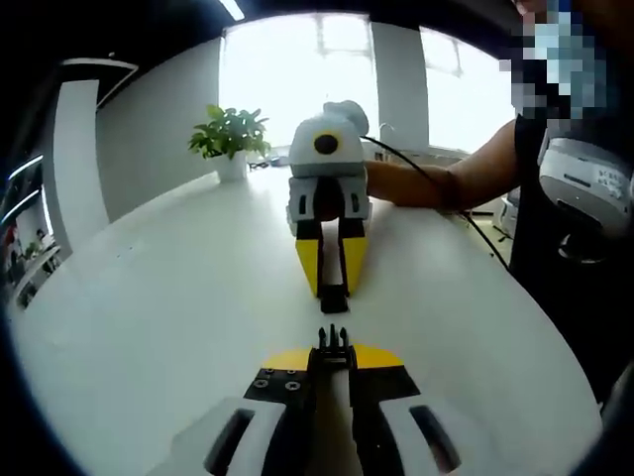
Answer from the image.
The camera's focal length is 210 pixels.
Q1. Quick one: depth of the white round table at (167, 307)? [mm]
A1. approximately 161 mm

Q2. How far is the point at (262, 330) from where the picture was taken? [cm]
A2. approximately 14.4 cm

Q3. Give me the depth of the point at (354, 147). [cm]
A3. approximately 18.7 cm

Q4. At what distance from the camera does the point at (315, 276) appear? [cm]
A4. approximately 17.1 cm

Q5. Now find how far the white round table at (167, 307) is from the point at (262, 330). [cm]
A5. approximately 11.2 cm

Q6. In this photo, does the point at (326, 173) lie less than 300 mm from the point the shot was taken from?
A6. yep

